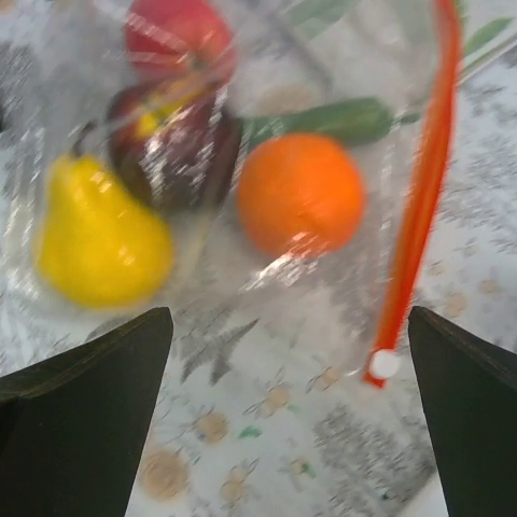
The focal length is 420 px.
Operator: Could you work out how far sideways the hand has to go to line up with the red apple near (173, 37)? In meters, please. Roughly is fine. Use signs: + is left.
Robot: +0.07
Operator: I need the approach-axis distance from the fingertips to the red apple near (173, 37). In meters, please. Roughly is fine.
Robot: 0.17
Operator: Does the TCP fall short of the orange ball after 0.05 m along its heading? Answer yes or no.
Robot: Yes.
